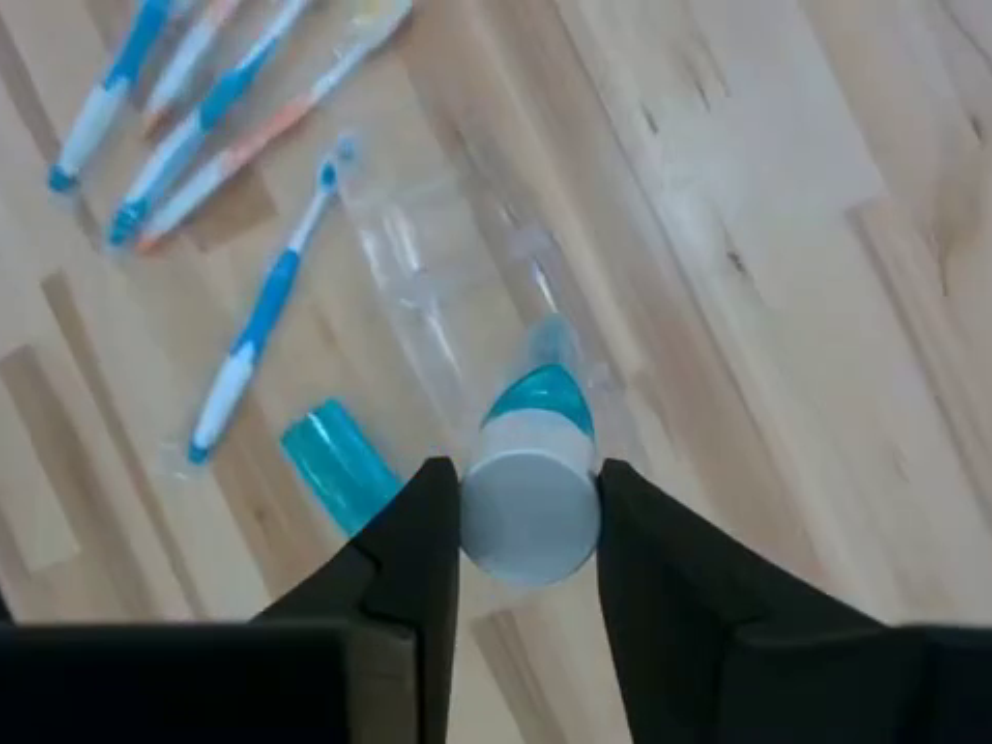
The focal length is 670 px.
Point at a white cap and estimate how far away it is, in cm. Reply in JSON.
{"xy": [529, 485], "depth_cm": 9.5}
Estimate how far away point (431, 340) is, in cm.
32.8
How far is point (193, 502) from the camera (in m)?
0.35
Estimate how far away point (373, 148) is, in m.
0.33
